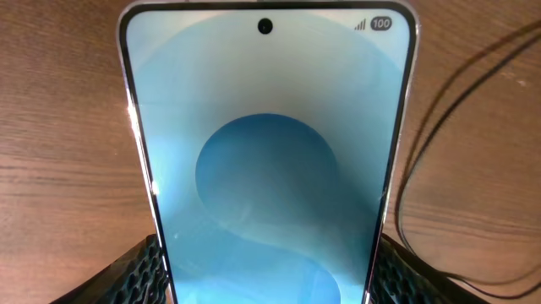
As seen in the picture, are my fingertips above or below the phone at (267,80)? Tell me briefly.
The fingertips appear below the phone at (267,80) in the picture.
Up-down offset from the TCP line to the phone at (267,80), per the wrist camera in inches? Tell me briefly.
Go 2 inches up.
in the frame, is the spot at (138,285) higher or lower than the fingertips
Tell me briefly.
The spot at (138,285) is lower in the frame.
